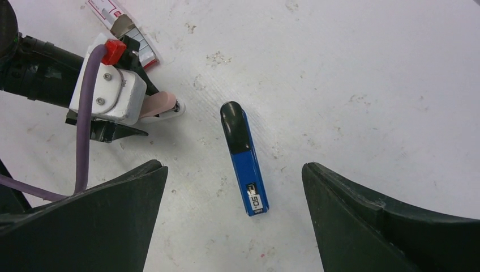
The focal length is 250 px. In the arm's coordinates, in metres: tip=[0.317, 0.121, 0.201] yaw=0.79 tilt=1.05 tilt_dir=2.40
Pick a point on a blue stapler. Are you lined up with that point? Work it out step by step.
Blue stapler: pixel (245, 161)
Spot straight below the gripper: (243, 172)
Offset right in the picture: about 0.002 m
Offset up in the picture: about 0.013 m
Picture right, in the arm's axes = (cos(yaw), sin(yaw)) = (cos(0.79), sin(0.79)) = (0.704, 0.710)
Picture up, in the arm's axes = (-sin(yaw), cos(yaw)) = (-0.710, 0.704)
Move = offset right * picture right + offset up * picture up = 0.002 * (0.704, 0.710) + 0.013 * (-0.710, 0.704) = (-0.008, 0.011) m
Target = tip + move = (0.317, 0.121) + (-0.008, 0.011) = (0.309, 0.132) m
Length of the move = sqrt((-0.008)^2 + 0.011^2) = 0.014 m
Lined up (within 0.02 m)? 0.014 < 0.02, so yes
